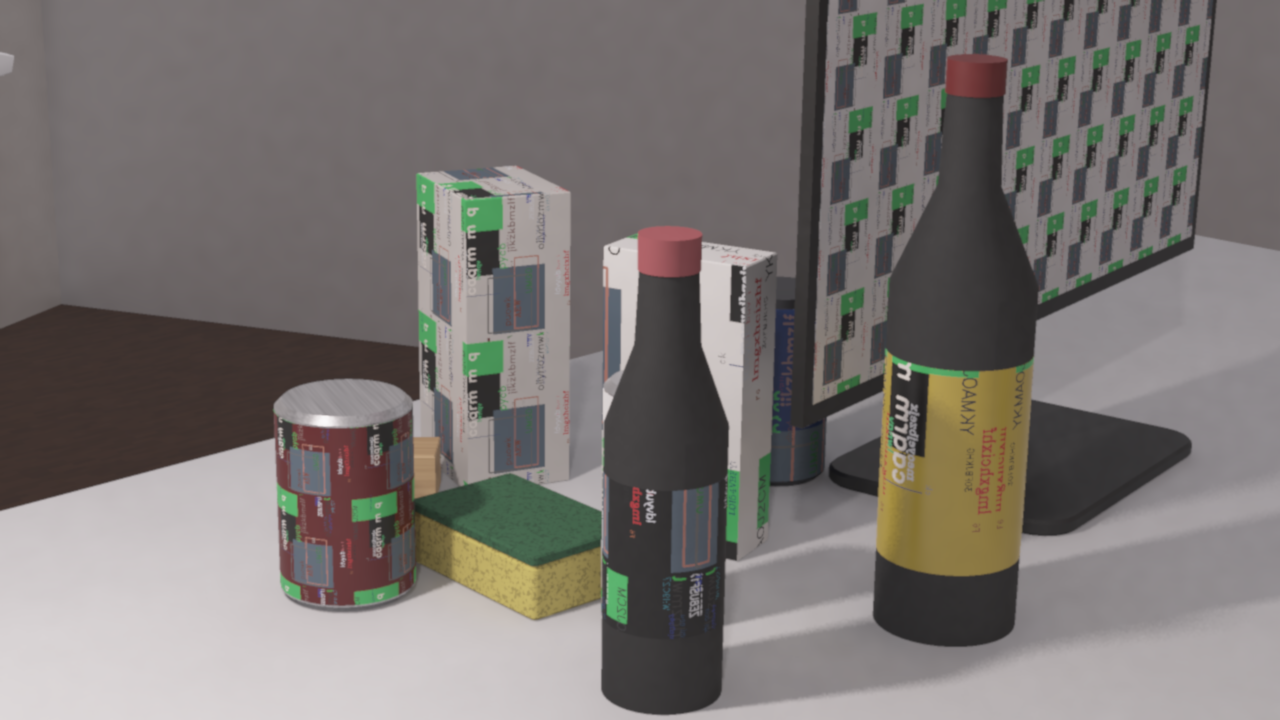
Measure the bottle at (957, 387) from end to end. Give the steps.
Real span: about 30.5 cm
Opposite edges: (944, 646), (976, 54)
Span in the image = sqrt((976 - 944)^2 + (646 - 54)^2) = 593 px
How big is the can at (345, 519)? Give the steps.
Real span: about 12.5 cm
Opposite edges: (343, 379), (347, 610)
Span in the image = sqrt((347 - 343)^2 + (610 - 379)^2) = 231 px
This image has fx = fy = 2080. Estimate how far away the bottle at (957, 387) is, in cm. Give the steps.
Depth = focal length * real span / span in the image = 2080 * 30.5 / 593 = 107.0 cm
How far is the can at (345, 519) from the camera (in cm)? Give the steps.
Depth = focal length * real span / span in the image = 2080 * 12.5 / 231 = 112.6 cm
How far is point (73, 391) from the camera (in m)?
4.138
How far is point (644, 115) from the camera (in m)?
4.158
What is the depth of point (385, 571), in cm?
111.4
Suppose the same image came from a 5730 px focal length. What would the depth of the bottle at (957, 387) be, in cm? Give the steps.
Depth = focal length * real span / span in the image = 5730 * 30.5 / 593 = 294.7 cm
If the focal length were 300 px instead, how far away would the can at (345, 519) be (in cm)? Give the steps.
Depth = focal length * real span / span in the image = 300 * 12.5 / 231 = 16.2 cm
